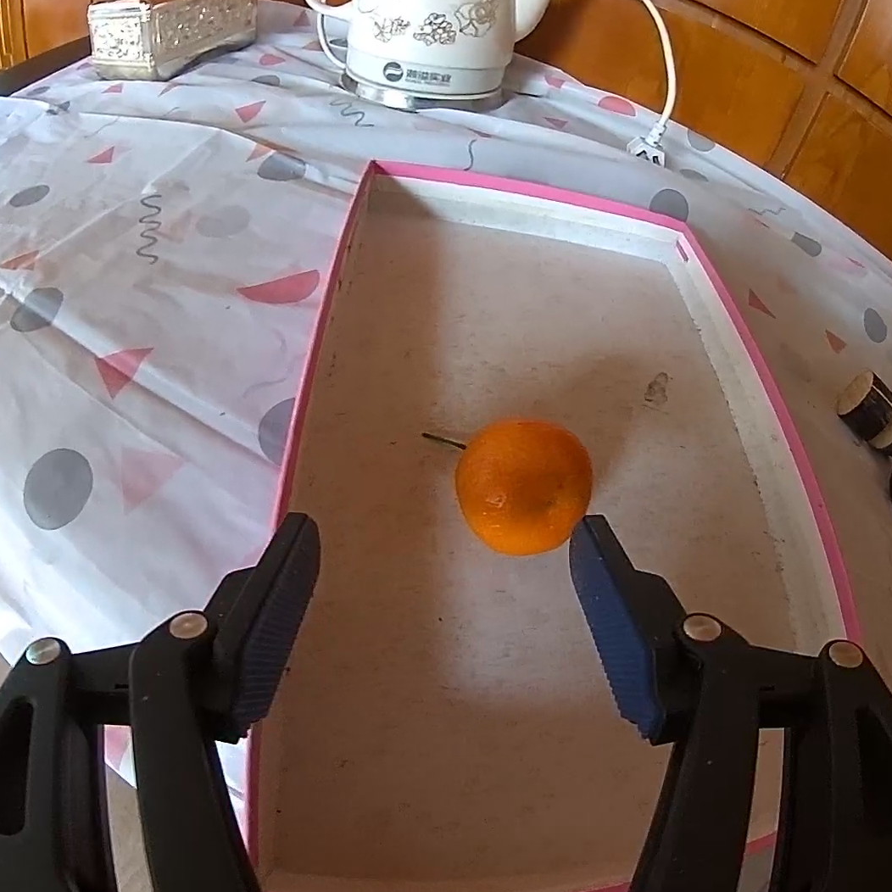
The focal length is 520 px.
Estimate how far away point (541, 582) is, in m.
0.155
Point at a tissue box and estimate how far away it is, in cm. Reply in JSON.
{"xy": [172, 19], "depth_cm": 36.8}
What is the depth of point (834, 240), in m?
0.396
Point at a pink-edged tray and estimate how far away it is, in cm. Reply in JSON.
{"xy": [759, 380], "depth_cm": 20.3}
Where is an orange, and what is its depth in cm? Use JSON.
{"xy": [524, 486], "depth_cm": 13.9}
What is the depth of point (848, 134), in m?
0.360
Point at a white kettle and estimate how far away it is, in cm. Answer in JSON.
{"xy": [439, 24], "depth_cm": 34.0}
